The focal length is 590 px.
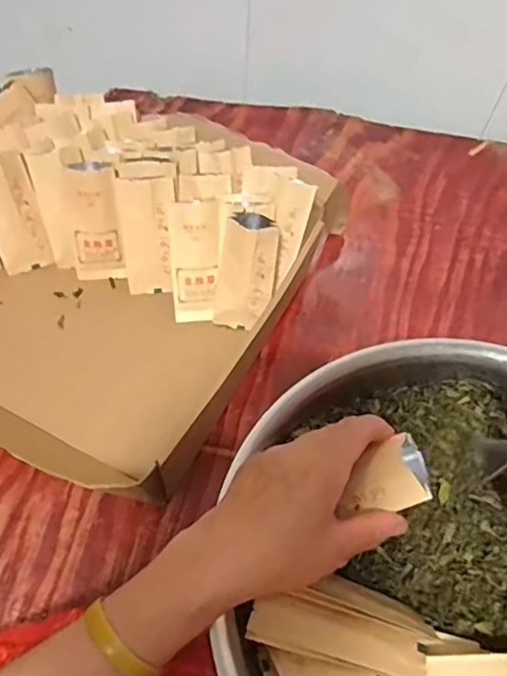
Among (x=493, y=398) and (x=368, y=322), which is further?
(x=368, y=322)

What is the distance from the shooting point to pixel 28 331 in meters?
0.542

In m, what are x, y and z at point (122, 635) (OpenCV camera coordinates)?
(-0.073, 0.164, 0.314)

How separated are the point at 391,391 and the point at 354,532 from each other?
0.487ft

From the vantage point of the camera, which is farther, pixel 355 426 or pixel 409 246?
pixel 409 246

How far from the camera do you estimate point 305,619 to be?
36.0 cm

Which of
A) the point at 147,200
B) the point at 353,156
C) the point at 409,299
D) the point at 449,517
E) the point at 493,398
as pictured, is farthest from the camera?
the point at 353,156

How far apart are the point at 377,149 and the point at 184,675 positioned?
0.565 m

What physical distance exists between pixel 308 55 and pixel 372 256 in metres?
0.257

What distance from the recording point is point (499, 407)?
1.427 ft

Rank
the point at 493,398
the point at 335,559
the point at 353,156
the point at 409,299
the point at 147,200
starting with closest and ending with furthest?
1. the point at 335,559
2. the point at 493,398
3. the point at 147,200
4. the point at 409,299
5. the point at 353,156

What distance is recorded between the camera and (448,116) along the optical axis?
0.721 meters

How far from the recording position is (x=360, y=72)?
2.308ft

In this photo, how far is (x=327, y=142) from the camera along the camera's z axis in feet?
2.254

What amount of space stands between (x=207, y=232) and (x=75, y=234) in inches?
4.95

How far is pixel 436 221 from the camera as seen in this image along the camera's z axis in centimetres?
63.7

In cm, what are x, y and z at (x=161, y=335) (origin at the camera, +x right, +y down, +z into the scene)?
(-8.6, -0.2, 54.6)

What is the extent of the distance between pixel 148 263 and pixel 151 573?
31.5 cm

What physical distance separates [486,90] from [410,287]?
27.4cm

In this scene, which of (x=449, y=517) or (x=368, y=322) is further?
(x=368, y=322)

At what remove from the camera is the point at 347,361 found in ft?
1.404

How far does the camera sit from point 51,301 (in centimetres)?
56.1

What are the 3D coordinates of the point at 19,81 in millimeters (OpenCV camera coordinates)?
(-218, -237, 556)
